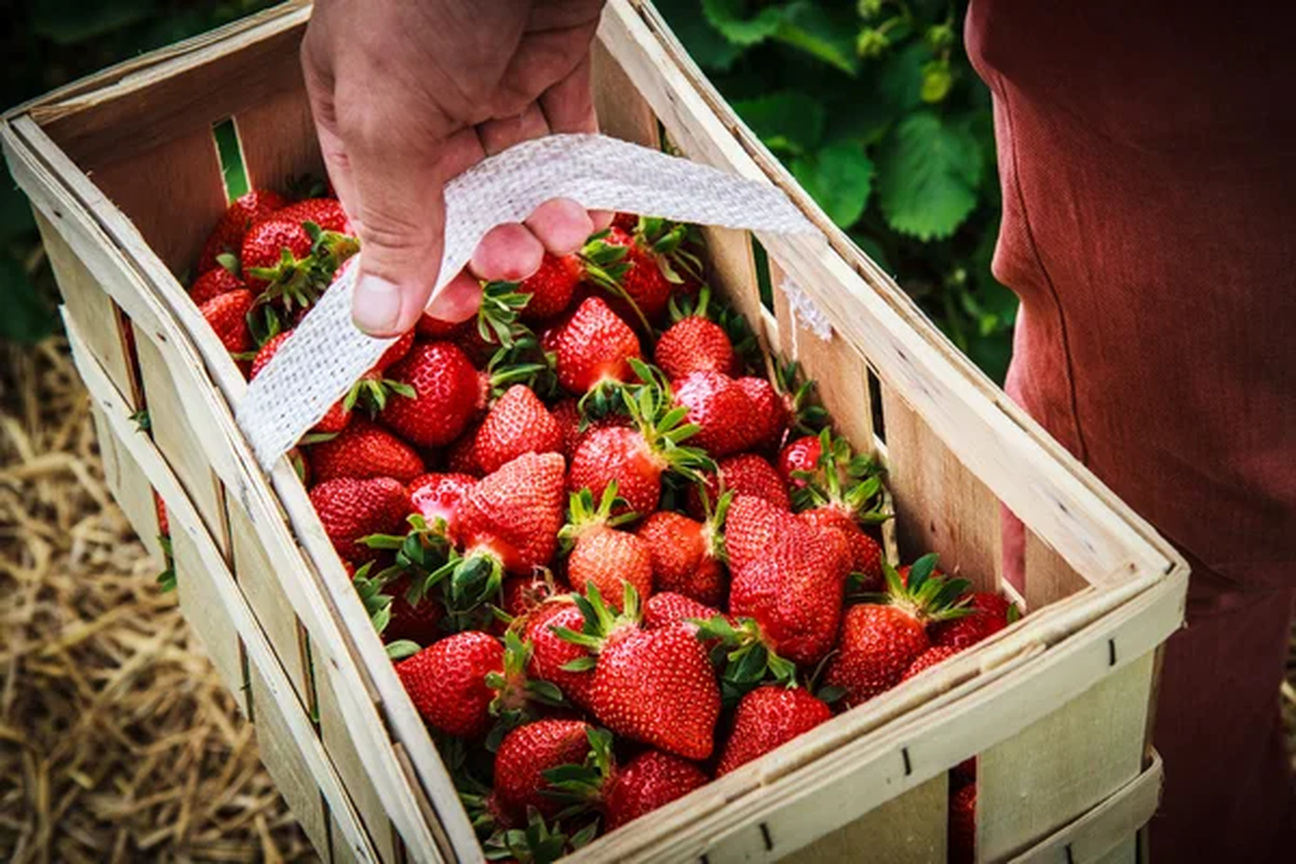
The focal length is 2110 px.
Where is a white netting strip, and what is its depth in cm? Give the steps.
Pixel: (467, 223)
Edge pixels: (238, 409), (770, 184)
Size in the image = √((770 - 238)² + (409 - 184)²) = 578 px
Actual size ≈ 17.4 cm
Distance = focal length · actual size / size in the image = 2110 · 17.4 / 578 = 63.5 cm
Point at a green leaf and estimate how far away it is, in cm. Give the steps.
Pixel: (927, 176)
Edge pixels: (921, 238), (934, 115)
Size in the image = √((934 - 921)² + (238 - 115)²) = 124 px
Actual size ≈ 5.7 cm
Distance = focal length · actual size / size in the image = 2110 · 5.7 / 124 = 97.0 cm
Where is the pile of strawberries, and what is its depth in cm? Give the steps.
Pixel: (595, 523)
Edge pixels: (212, 238), (834, 711)
Size in the image = √((834 - 212)² + (711 - 238)²) = 781 px
Actual size ≈ 24.7 cm
Distance = focal length · actual size / size in the image = 2110 · 24.7 / 781 = 66.7 cm
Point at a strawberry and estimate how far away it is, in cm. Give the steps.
Pixel: (649, 679)
Edge pixels: (577, 597), (709, 754)
Size in the image = √((709 - 577)² + (754 - 597)²) = 205 px
Actual size ≈ 5.9 cm
Distance = focal length · actual size / size in the image = 2110 · 5.9 / 205 = 60.7 cm
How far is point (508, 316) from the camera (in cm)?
71.8
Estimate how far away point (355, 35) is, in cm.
56.6
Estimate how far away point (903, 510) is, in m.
0.688
